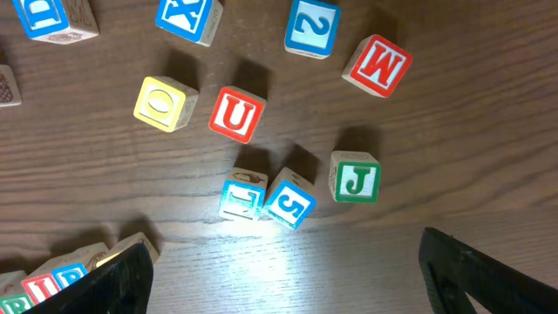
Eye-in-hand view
Q1. Suppose a fan blew on the yellow cube at (167, 99) from the side that faces away from the centre of the picture. Which way would it get pushed, right or left?
A1. right

Q2. If you flipped this picture across its vertical axis, on which side of the yellow cube at (167, 99) would the blue block at (289, 204) be: right or left?
A2. left

Q3. For a person facing the camera, which one is on their right, the blue block at (289, 204) or the blue cube at (190, 20)?
A3. the blue cube

Q4. In a top-to-bottom list of what's in the photo, would the yellow cube at (167, 99) be placed after the blue block at (289, 204)?
A4. no

